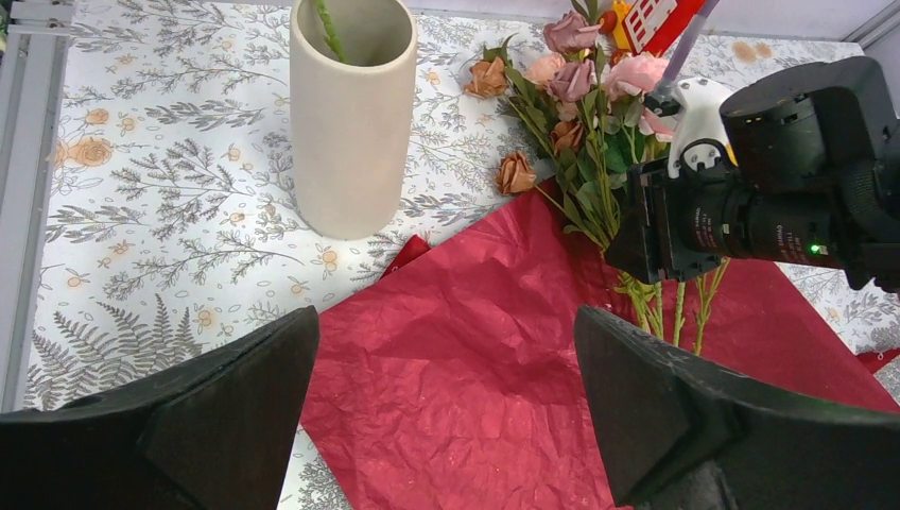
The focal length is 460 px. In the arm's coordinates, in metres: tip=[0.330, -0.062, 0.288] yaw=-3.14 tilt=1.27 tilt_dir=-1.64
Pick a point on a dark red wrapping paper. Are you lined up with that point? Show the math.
Dark red wrapping paper: pixel (445, 420)
Going straight down, the gripper lands at: (381, 396)
Error right in the image ≈ 0.056 m
Error up in the image ≈ -0.018 m
Image right, in the arm's axes = (cos(yaw), sin(yaw)) = (cos(-3.14), sin(-3.14)) = (-1.000, -0.002)
Image up, in the arm's axes = (-sin(yaw), cos(yaw)) = (0.002, -1.000)
Move = error right * image right + error up * image up = 0.056 * (-1.000, -0.002) + (-0.018) * (0.002, -1.000) = (-0.056, 0.018) m
Target = tip + move = (0.330, -0.062) + (-0.056, 0.018) = (0.274, -0.044) m
Length of the move = sqrt((-0.056)^2 + 0.018^2) = 0.059 m
Lined up (within 0.02 m)? 0.059 >= 0.02, so no
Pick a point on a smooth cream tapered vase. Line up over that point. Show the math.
Smooth cream tapered vase: pixel (351, 98)
Going straight down, the gripper lands at: (381, 396)
Error right in the image ≈ -0.041 m
Error up in the image ≈ 0.147 m
Image right, in the arm's axes = (cos(yaw), sin(yaw)) = (cos(-3.14), sin(-3.14)) = (-1.000, -0.002)
Image up, in the arm's axes = (-sin(yaw), cos(yaw)) = (0.002, -1.000)
Move = error right * image right + error up * image up = -0.041 * (-1.000, -0.002) + 0.147 * (0.002, -1.000) = (0.041, -0.147) m
Target = tip + move = (0.330, -0.062) + (0.041, -0.147) = (0.371, -0.209) m
Length of the move = sqrt(0.041^2 + (-0.147)^2) = 0.153 m
Lined up to begin with (within 0.02 m)? 0.153 >= 0.02, so no
